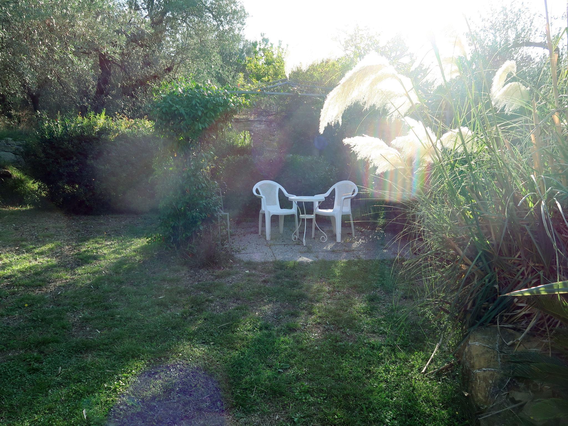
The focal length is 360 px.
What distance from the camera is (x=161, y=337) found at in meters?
2.73

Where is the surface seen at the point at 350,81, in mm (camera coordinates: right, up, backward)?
(386, 757, -2092)

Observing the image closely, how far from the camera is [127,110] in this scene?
12.0 meters

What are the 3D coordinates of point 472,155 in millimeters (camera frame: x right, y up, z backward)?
(1040, 319, -2004)

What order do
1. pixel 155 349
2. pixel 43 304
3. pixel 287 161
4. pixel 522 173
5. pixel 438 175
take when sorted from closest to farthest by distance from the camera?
pixel 522 173 < pixel 438 175 < pixel 155 349 < pixel 43 304 < pixel 287 161

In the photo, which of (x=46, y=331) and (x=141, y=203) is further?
(x=141, y=203)

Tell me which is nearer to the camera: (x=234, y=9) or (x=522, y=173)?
(x=522, y=173)

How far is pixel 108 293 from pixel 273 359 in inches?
78.7

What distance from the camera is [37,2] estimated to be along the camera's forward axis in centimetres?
666

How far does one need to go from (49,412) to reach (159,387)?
0.56 m

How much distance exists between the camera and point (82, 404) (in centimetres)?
199

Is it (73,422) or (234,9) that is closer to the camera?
(73,422)

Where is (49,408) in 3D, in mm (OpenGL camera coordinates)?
(-1278, -1064, -1977)

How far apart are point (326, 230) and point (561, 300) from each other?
16.7ft

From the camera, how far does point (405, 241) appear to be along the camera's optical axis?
211 inches

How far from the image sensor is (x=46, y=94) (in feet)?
36.4

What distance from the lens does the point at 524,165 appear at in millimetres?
1746

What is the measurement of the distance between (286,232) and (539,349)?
4790 mm

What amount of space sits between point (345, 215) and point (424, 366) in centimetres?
426

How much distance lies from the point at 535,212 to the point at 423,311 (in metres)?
0.86

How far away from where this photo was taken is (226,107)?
4707mm

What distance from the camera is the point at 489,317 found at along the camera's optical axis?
5.89ft

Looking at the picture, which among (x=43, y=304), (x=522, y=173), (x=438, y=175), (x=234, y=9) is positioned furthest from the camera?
(x=234, y=9)
